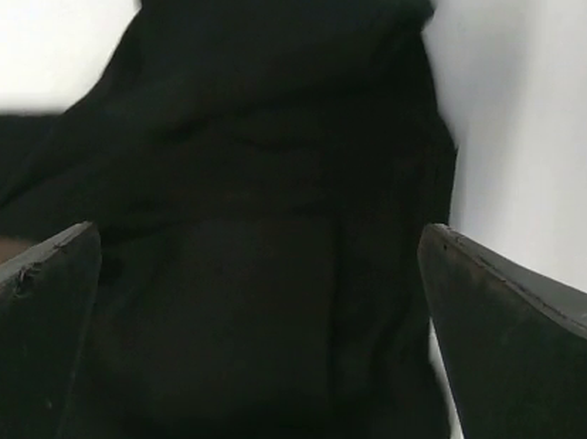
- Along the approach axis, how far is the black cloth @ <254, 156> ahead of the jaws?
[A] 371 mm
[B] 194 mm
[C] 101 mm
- C
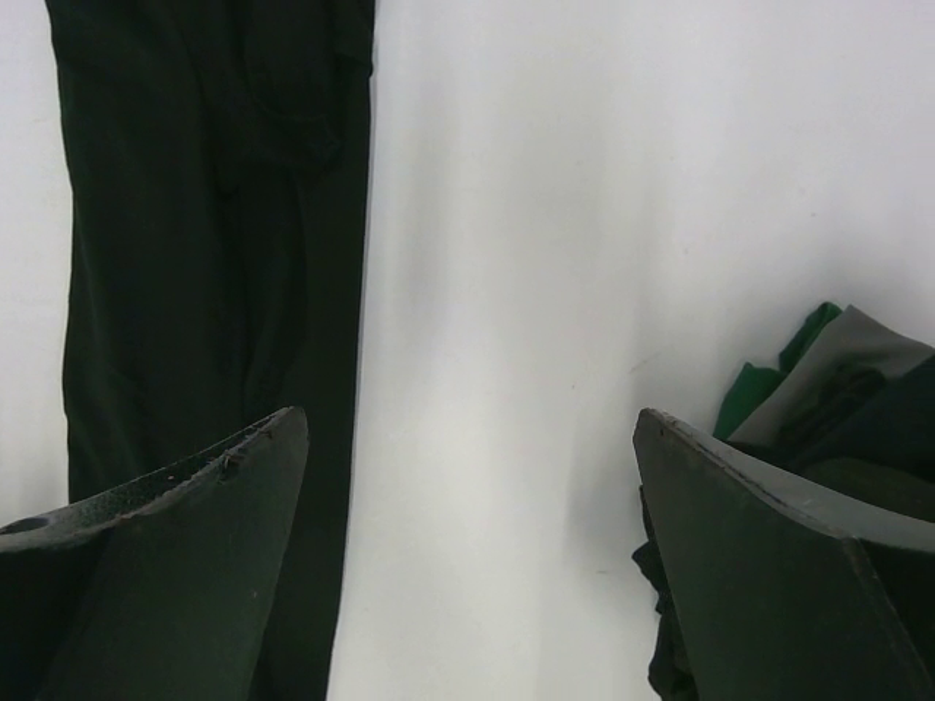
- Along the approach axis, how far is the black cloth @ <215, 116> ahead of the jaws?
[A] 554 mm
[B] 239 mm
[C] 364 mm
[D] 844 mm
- B
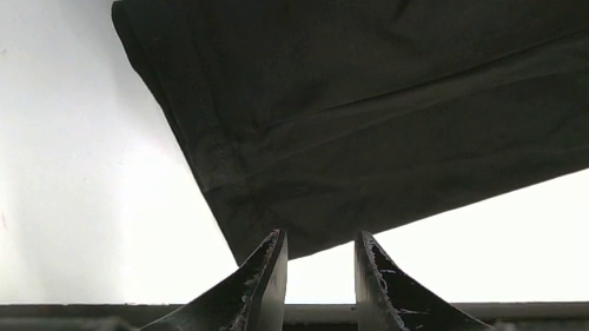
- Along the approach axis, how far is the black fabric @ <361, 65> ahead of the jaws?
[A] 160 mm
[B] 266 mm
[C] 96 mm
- C
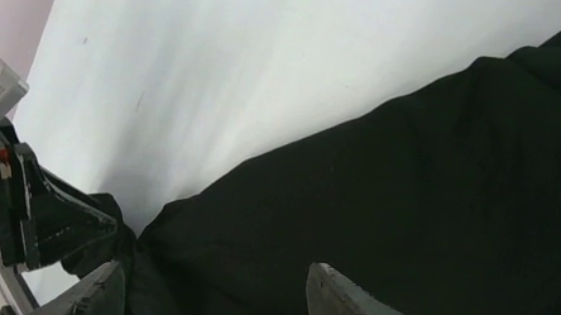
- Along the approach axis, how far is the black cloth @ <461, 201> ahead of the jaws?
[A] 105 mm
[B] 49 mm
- A
